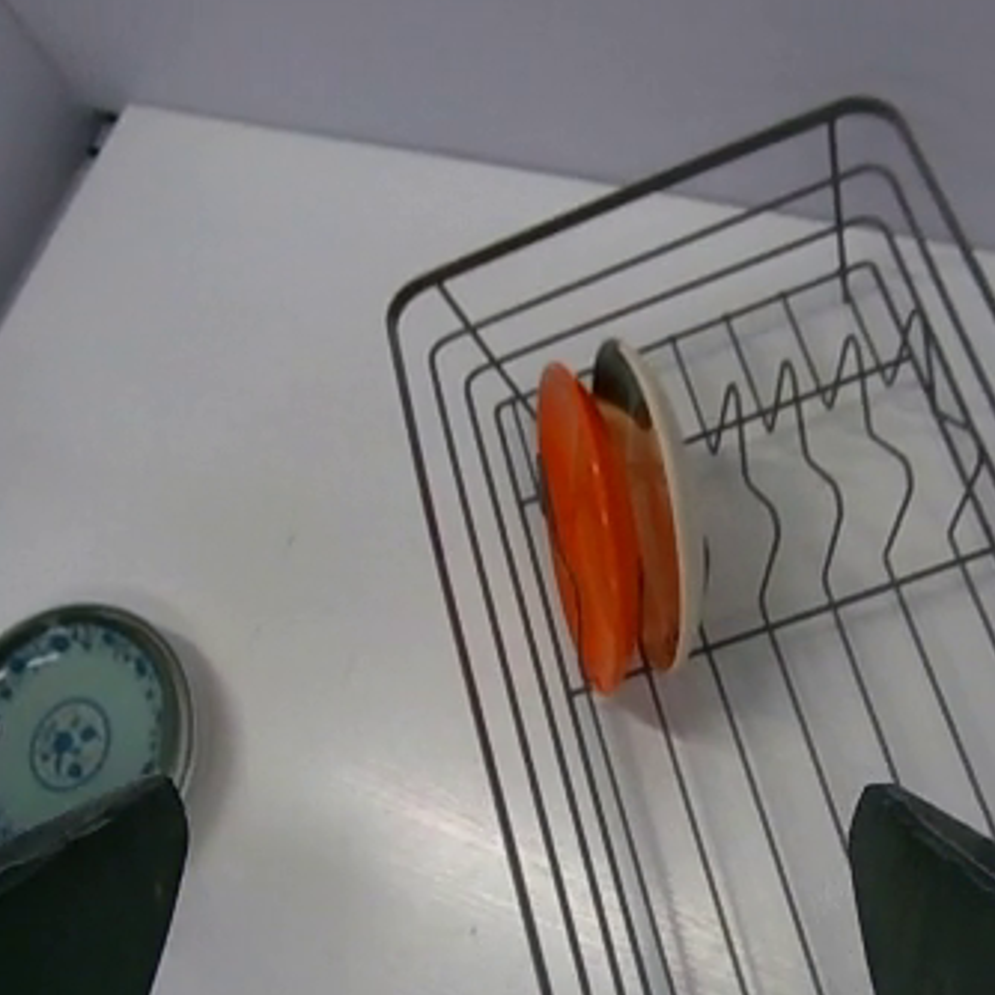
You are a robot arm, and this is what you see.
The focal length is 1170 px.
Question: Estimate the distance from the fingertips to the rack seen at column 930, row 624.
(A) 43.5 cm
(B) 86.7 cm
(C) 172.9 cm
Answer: (A) 43.5 cm

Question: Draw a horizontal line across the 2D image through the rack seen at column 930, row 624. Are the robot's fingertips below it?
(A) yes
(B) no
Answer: (A) yes

